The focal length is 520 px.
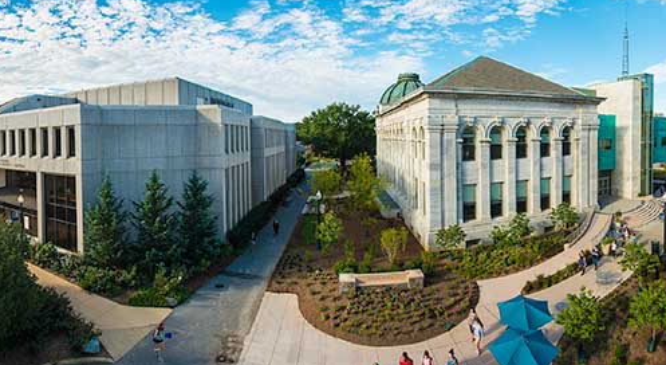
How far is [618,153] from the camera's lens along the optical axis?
48.0 metres

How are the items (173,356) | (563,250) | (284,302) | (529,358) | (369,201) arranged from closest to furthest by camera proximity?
(529,358)
(173,356)
(284,302)
(563,250)
(369,201)

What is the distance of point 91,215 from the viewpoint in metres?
26.6

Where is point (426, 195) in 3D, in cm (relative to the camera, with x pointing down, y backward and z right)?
(83, -3327, 588)

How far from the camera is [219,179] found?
31.6 metres

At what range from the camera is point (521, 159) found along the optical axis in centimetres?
3576

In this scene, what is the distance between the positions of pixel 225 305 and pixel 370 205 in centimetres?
1861

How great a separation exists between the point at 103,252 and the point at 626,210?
3733 centimetres

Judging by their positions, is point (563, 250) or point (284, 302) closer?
point (284, 302)

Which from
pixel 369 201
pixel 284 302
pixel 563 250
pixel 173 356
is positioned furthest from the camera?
pixel 369 201

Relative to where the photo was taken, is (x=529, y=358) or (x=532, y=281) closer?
(x=529, y=358)

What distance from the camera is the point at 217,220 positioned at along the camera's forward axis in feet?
105

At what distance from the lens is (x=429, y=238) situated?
1296 inches

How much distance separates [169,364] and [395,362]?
813cm

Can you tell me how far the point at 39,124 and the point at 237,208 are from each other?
1398cm

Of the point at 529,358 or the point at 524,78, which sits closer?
the point at 529,358

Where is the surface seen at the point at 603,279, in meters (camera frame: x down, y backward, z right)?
(4.72, -25.96, 13.04)

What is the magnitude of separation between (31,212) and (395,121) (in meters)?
30.7

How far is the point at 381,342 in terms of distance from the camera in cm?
1993

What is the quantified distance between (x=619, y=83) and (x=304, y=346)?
4142 centimetres

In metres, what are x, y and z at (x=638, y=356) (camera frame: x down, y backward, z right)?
(6.18, -19.05, 10.80)

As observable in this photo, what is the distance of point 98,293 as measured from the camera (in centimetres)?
2485

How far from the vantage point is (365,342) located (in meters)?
20.0
